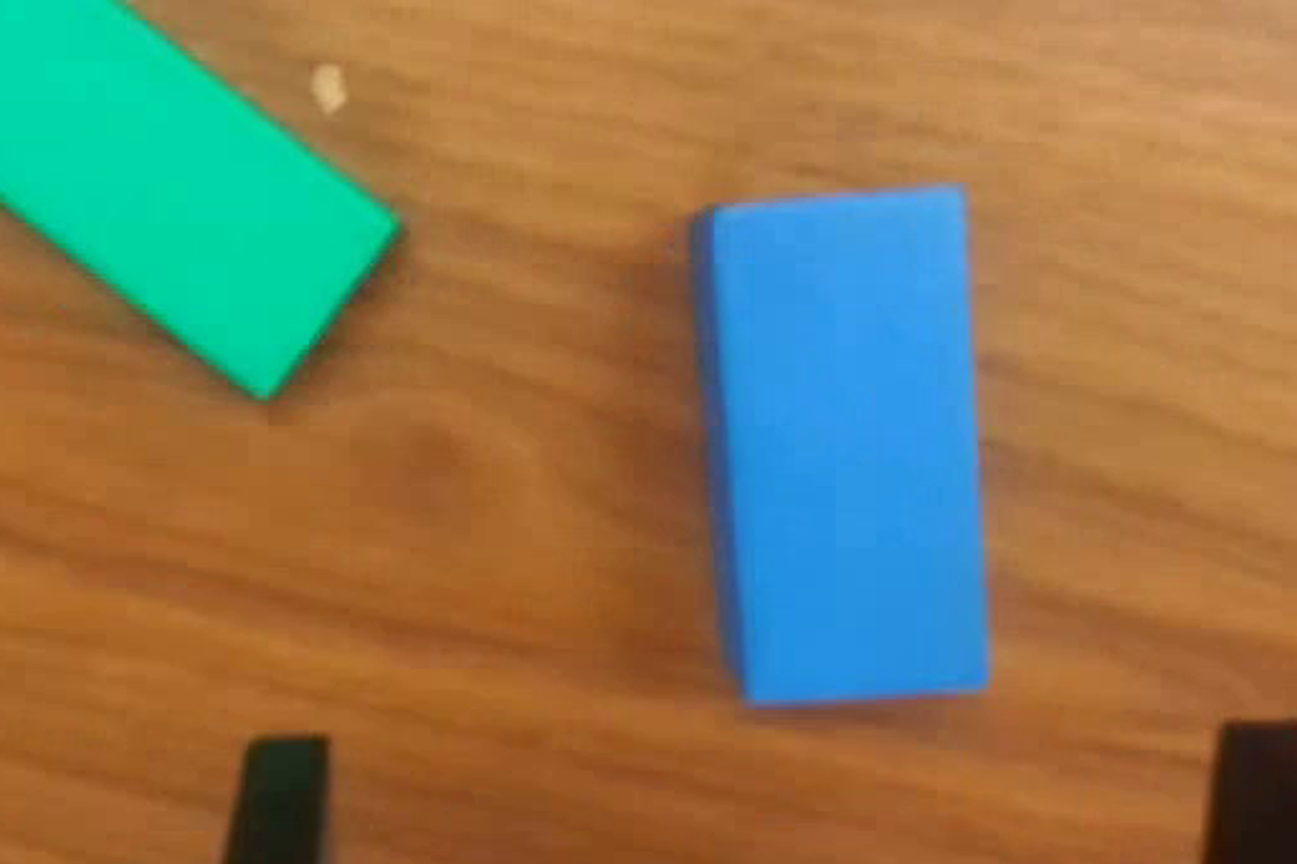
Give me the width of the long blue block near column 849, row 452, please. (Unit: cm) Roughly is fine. Something like 3 cm.
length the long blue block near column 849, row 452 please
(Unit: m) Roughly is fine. It comes to about 0.06 m.
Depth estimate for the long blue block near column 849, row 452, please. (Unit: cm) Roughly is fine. Maybe 22 cm.
